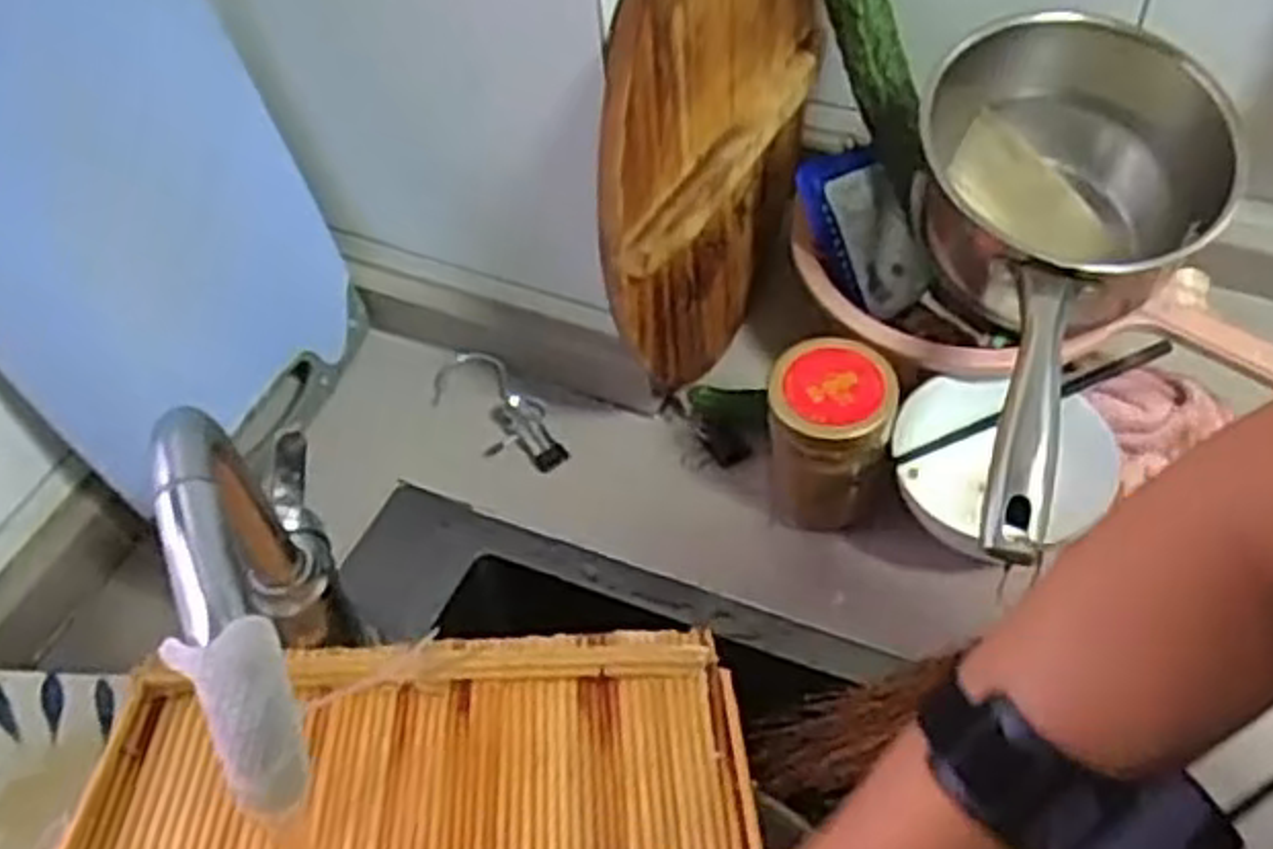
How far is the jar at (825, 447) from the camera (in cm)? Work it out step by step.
Edge pixels: (833, 337), (833, 532)
Physical size ≈ 11.3 cm
Apparent size = 532 - 337 = 195 px
Focal length ≈ 1170 px
Distance from the camera = focal length · physical size / apparent size = 1170 · 11.3 / 195 = 67.8 cm
